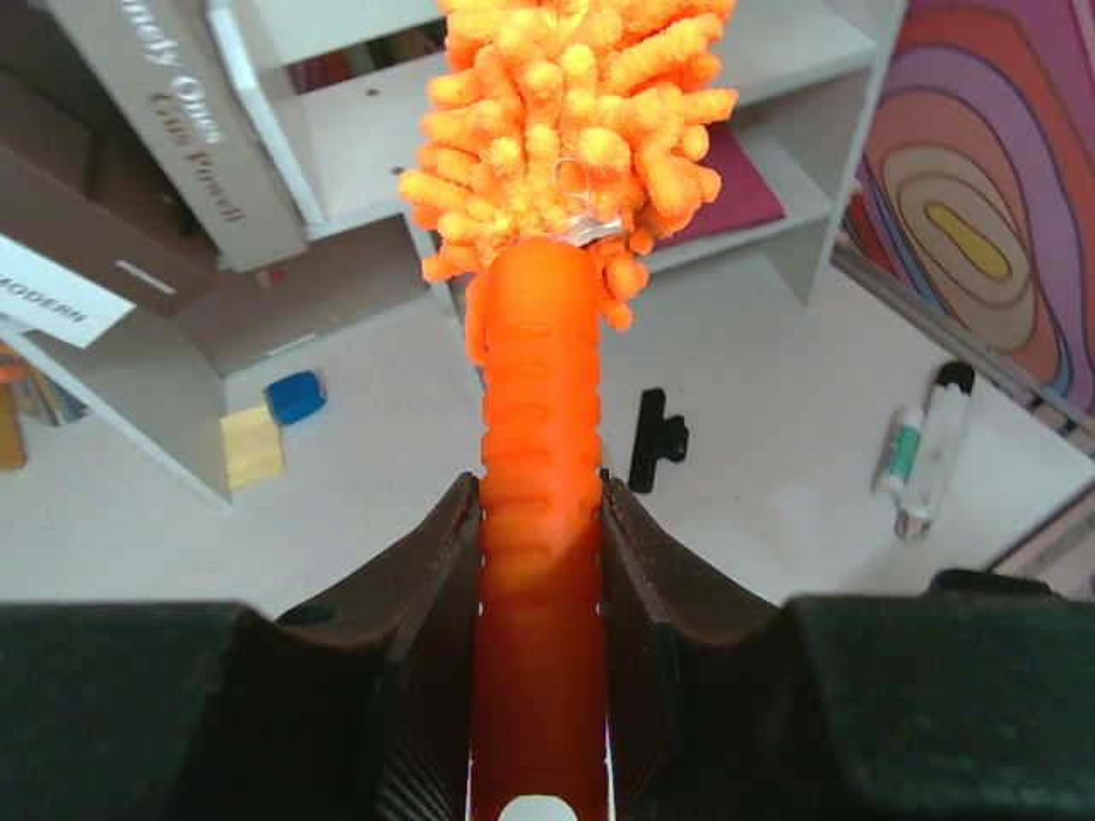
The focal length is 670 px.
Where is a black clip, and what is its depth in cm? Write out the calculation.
Location: (651, 437)
Edges: (636, 439), (686, 447)
Size in pixels = √((686 - 636)² + (447 - 439)²) = 51 px
True size ≈ 4.3 cm
Distance from the camera = focal length × true size / size in pixels = 670 × 4.3 / 51 = 56.5 cm
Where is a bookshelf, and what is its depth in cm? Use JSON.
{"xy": [804, 70], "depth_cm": 42.1}
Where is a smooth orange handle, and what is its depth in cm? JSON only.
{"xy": [539, 394], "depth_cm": 13.2}
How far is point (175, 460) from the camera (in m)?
0.524
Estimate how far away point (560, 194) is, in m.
0.142
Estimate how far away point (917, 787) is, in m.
0.030
